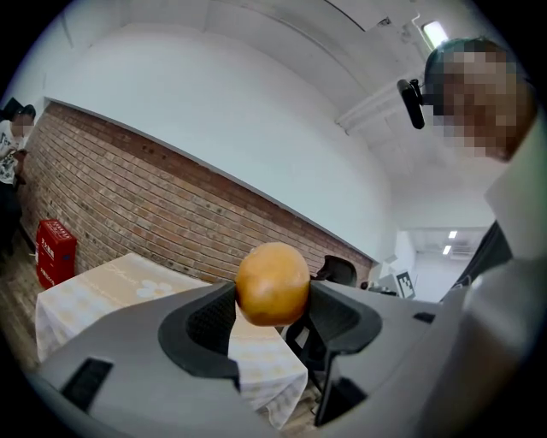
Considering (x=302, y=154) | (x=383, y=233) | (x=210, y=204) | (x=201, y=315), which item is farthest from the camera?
(x=383, y=233)

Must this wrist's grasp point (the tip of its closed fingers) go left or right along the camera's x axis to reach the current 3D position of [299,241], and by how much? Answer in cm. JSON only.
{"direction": "right", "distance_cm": 23.3}

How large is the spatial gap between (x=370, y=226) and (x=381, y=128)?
1.476 m

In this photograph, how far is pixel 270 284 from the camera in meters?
0.099

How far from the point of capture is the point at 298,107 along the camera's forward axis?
3.529ft

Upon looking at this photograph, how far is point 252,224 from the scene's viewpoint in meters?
0.987

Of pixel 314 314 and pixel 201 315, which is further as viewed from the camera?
pixel 314 314

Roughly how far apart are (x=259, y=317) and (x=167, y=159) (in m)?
1.082

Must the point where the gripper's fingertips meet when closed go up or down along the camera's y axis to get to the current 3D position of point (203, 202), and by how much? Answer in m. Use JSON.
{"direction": "up", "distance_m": 0.170}

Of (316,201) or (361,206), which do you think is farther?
(361,206)

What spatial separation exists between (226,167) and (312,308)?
33.76 inches

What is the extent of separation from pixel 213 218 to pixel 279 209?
1.741ft

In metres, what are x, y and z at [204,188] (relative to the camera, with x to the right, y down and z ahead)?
(-0.486, -0.215, 0.834)

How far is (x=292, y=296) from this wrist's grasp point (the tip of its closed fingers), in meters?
0.018

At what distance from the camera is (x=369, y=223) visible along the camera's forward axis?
158.8cm

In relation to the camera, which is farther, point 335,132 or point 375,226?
point 375,226

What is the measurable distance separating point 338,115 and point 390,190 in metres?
1.867

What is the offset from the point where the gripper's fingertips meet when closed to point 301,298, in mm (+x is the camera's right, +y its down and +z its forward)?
(16, 16, -8)

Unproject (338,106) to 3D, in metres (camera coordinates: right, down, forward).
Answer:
(0.903, -1.565, 1.342)

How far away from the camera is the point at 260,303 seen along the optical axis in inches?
3.73

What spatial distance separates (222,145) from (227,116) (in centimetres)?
26.0

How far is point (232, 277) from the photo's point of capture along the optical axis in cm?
90.3

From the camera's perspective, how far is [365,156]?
5.357 ft

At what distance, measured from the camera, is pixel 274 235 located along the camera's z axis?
1.069 m

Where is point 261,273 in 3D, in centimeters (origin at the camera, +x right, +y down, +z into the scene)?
(-1.0, 4.5, 10.3)

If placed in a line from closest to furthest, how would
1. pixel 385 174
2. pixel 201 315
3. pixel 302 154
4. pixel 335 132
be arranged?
pixel 201 315 → pixel 302 154 → pixel 335 132 → pixel 385 174

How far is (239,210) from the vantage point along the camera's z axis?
944 millimetres
